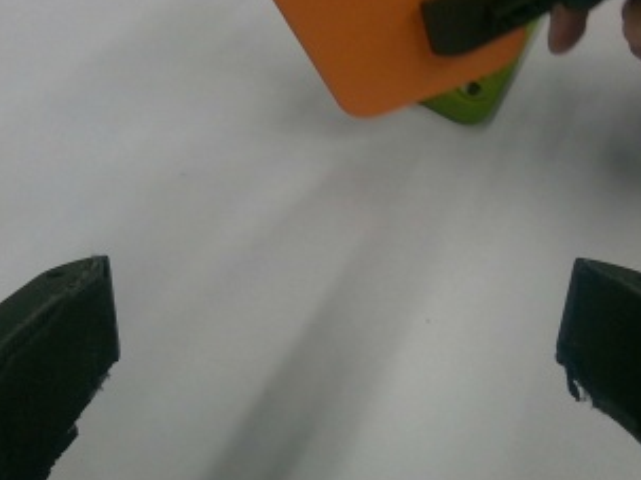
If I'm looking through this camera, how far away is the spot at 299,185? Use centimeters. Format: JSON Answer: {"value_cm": 21.2}
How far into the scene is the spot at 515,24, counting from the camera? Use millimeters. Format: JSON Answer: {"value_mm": 151}
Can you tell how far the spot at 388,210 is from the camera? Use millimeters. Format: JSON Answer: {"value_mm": 214}
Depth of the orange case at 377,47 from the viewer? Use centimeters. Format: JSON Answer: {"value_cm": 16.6}
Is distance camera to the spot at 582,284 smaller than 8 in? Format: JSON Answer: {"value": true}
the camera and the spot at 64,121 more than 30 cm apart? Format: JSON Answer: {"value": false}
